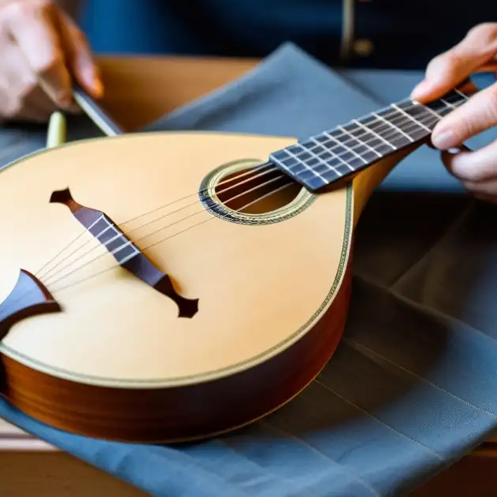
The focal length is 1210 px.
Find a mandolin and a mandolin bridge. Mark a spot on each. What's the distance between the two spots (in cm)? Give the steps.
Mandolin: pixel (167, 271), depth ≈ 62.2 cm
Mandolin bridge: pixel (125, 251), depth ≈ 62.2 cm
Offset across the image ≈ 2.4 cm
Depth offset = 62.2 - 62.2 = 0.0 cm
Straight-line distance = sqrt(offset across the image^2 + depth offset^2) = sqrt(2.4^2 + 0.0^2) = 2.4 cm
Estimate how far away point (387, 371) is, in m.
0.644
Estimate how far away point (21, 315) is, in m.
0.590
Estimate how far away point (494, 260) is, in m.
0.724
